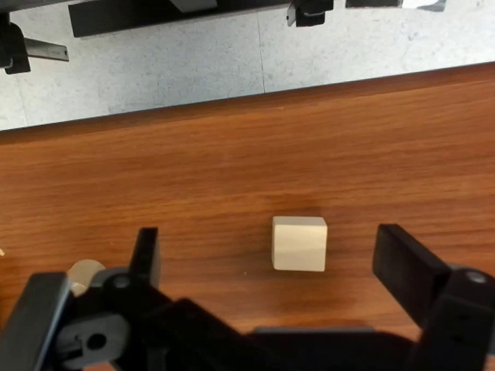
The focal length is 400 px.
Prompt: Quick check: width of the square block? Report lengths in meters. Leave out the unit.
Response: 0.03

